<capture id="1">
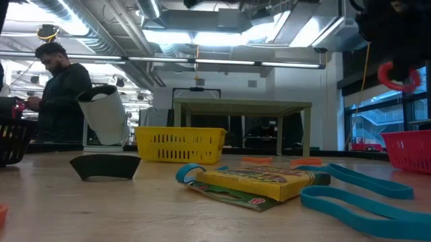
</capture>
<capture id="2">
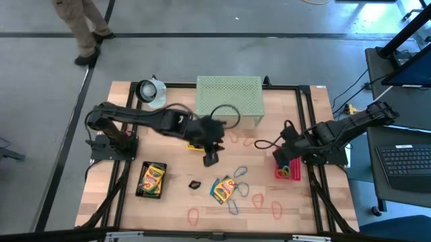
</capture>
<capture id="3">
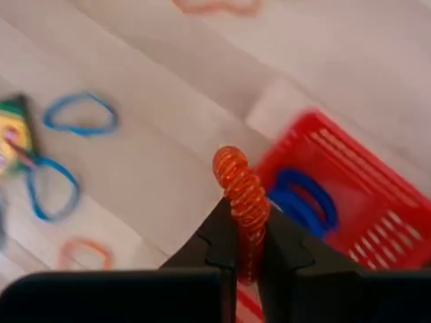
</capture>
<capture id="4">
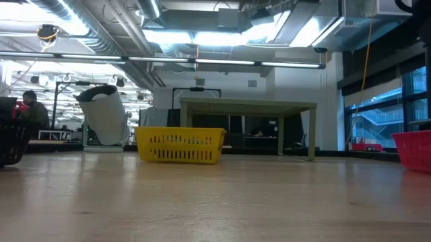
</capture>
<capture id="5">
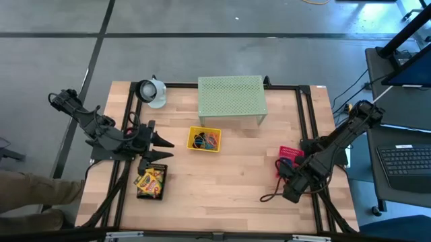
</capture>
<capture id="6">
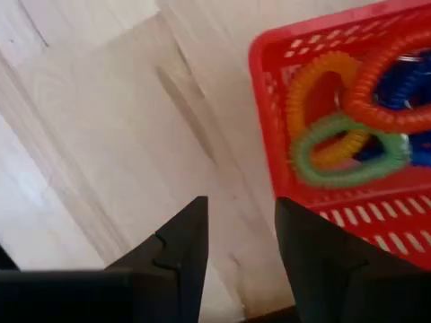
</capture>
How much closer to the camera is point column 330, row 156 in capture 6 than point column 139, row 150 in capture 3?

12.2 centimetres

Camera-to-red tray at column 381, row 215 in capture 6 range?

16.0 centimetres

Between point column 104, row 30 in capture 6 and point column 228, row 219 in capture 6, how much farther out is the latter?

3.1 centimetres

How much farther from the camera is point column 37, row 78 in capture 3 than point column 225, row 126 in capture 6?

10.8 centimetres

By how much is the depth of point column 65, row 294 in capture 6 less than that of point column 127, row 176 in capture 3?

23.5 centimetres

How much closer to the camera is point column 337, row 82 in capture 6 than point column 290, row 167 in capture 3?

8.6 centimetres

